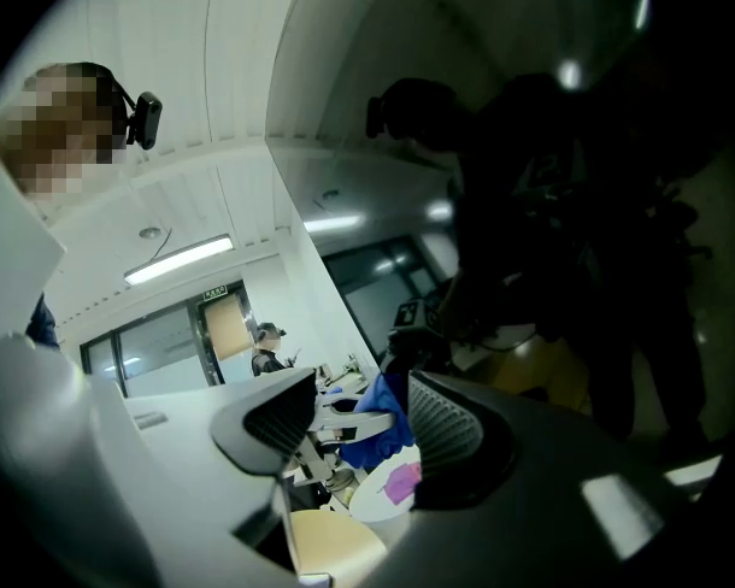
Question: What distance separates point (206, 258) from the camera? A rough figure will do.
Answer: ~195 centimeters

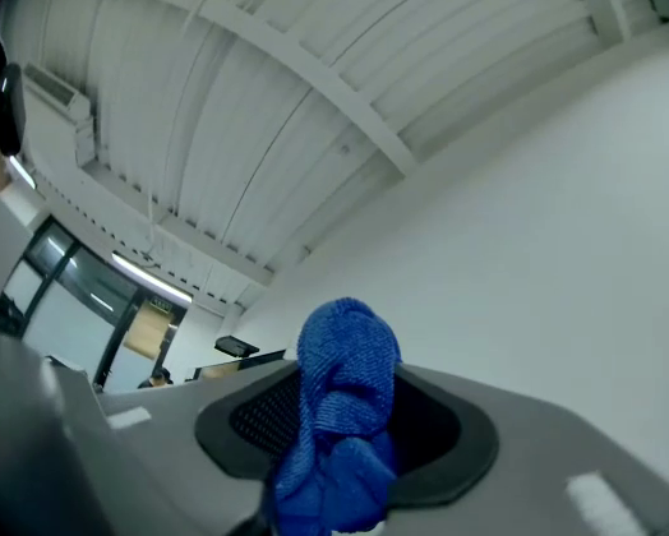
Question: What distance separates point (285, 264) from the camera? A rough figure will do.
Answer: ~201 centimeters

